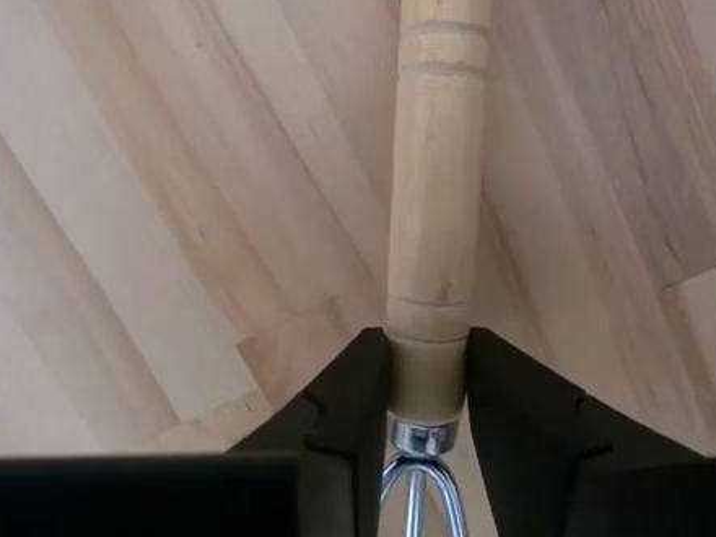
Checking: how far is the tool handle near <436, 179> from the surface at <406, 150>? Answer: Approx. 8 millimetres
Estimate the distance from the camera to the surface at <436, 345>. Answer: Approx. 97 millimetres
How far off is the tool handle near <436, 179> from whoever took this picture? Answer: Approx. 94 millimetres
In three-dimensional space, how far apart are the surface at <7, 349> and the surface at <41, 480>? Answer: Approx. 116 millimetres
